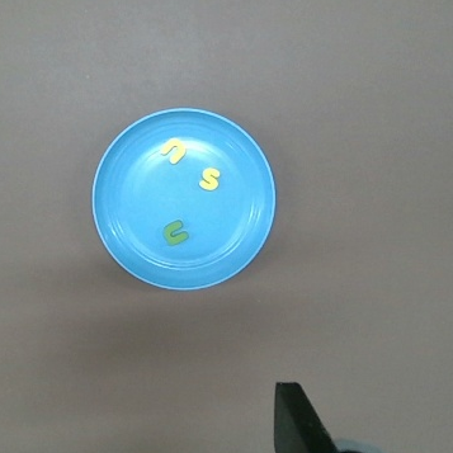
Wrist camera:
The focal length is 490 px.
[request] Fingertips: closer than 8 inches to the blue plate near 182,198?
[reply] No.
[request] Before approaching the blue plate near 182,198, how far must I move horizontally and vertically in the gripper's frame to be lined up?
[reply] Right by 1.2 inches and up by 1.5 inches.
